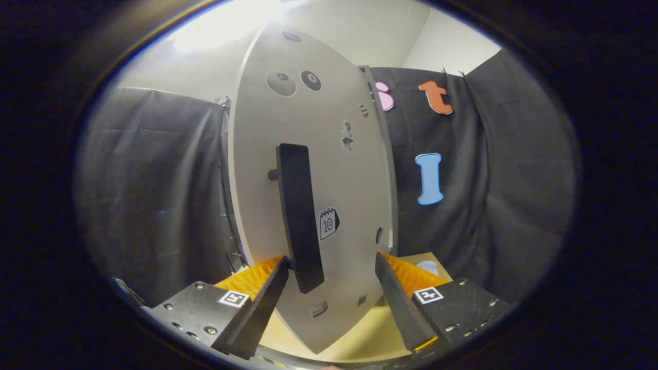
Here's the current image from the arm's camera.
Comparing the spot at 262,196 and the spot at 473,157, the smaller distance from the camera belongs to the spot at 262,196.
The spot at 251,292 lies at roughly eight centimetres from the camera.
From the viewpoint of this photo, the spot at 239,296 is six centimetres away.
